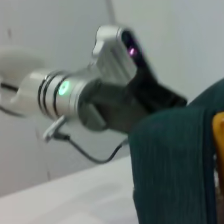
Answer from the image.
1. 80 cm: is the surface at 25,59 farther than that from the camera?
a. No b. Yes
a. No
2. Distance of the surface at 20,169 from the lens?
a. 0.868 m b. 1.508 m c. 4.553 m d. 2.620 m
b. 1.508 m
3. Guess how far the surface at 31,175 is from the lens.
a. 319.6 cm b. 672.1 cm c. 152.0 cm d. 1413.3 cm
c. 152.0 cm
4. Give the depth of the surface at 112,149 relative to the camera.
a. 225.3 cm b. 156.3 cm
b. 156.3 cm
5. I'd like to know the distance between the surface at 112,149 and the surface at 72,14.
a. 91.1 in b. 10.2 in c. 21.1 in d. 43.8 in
c. 21.1 in
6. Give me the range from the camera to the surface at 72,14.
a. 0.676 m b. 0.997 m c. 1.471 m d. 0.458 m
c. 1.471 m
